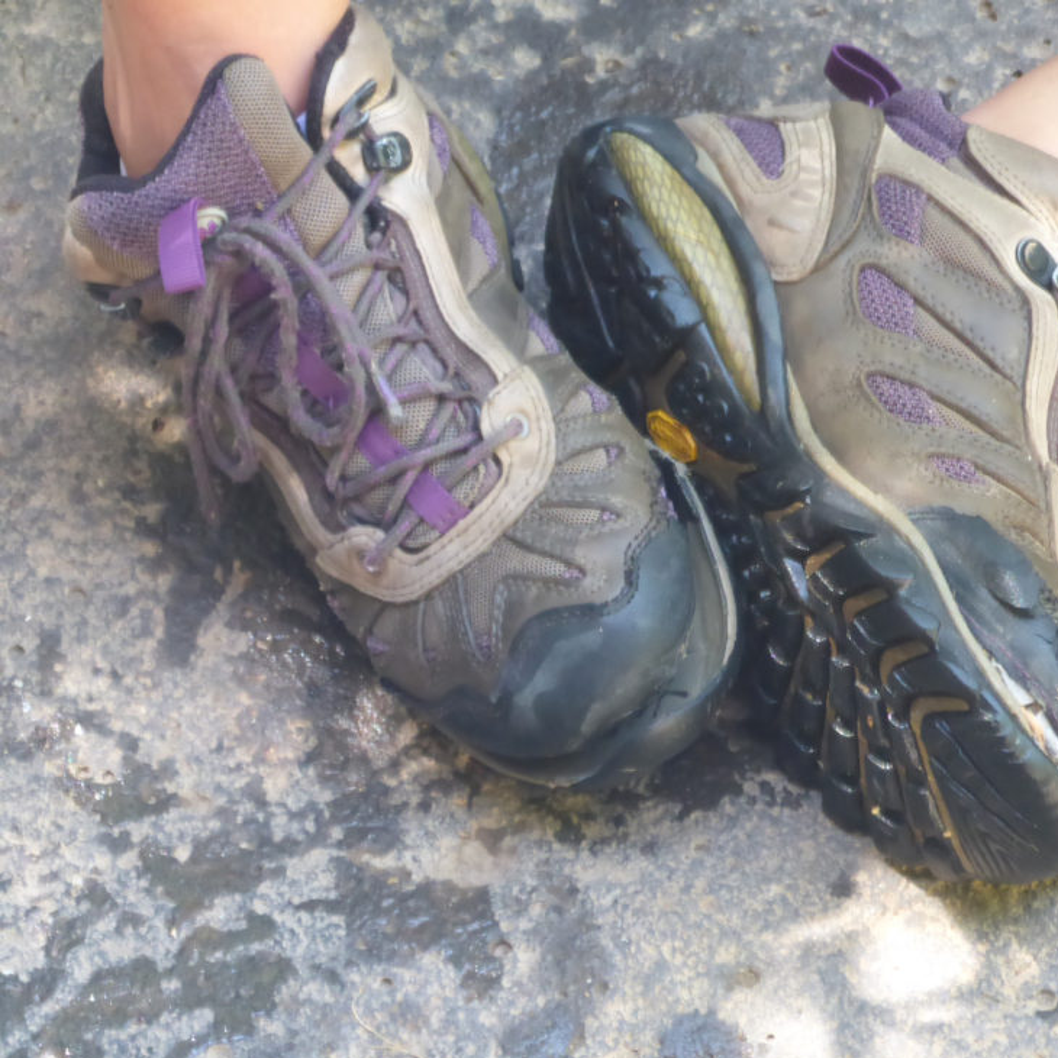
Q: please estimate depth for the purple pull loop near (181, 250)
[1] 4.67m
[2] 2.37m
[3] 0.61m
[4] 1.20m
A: 3
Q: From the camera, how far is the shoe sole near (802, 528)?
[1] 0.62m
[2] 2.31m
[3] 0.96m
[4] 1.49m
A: 1
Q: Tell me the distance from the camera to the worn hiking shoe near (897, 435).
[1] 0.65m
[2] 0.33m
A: 1
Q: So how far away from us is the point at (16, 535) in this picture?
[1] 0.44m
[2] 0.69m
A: 2
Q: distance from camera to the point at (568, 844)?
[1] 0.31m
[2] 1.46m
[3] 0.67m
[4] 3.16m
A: 3
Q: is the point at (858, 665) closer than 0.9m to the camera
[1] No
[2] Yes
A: 2
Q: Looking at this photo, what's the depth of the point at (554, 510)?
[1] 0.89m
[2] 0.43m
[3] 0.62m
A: 3
